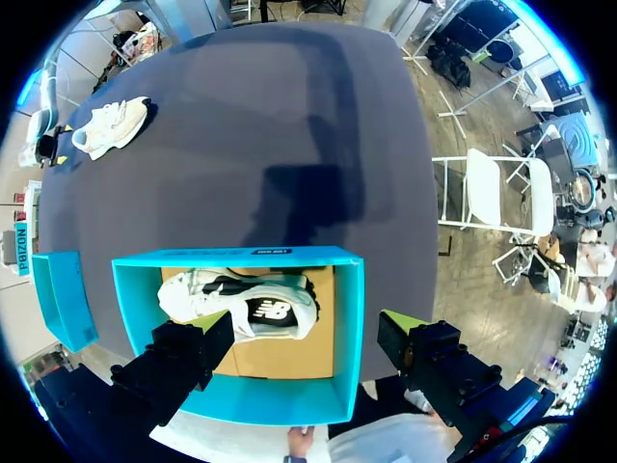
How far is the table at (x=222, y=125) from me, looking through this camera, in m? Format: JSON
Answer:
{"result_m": 0.344}
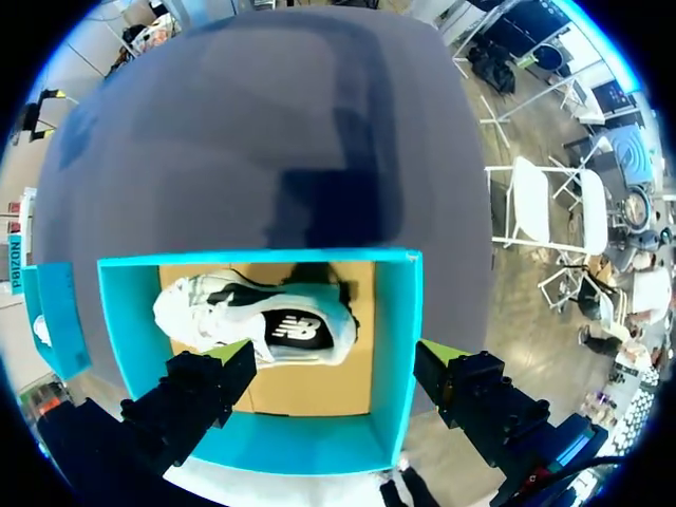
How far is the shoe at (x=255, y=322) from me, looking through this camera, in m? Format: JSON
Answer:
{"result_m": 0.204}
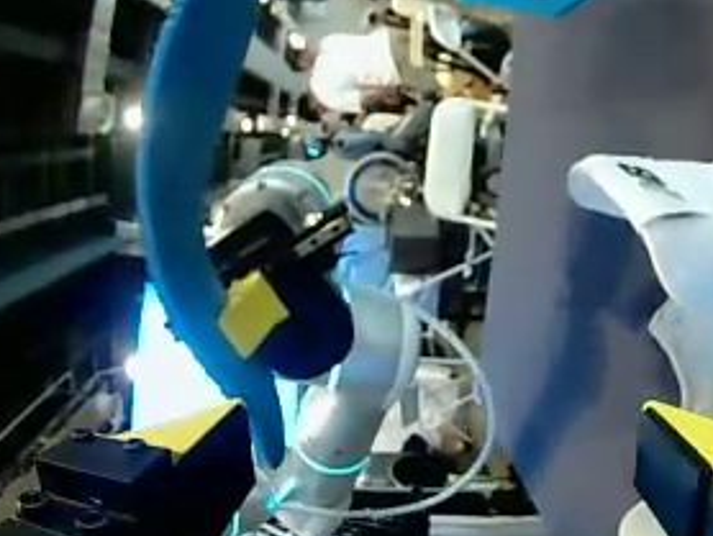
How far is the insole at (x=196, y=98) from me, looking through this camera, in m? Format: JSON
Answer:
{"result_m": 0.182}
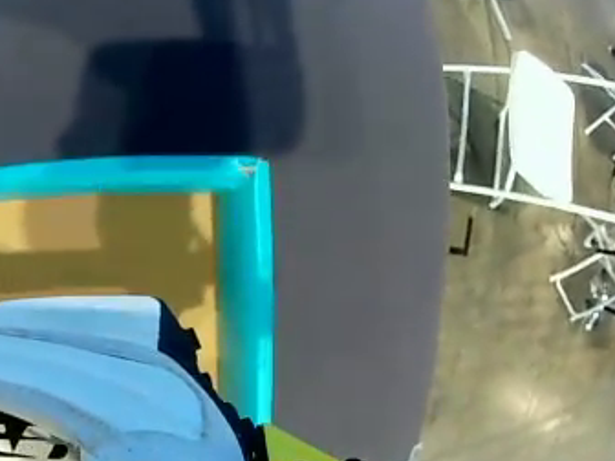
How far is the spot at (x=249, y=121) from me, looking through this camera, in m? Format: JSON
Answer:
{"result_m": 0.316}
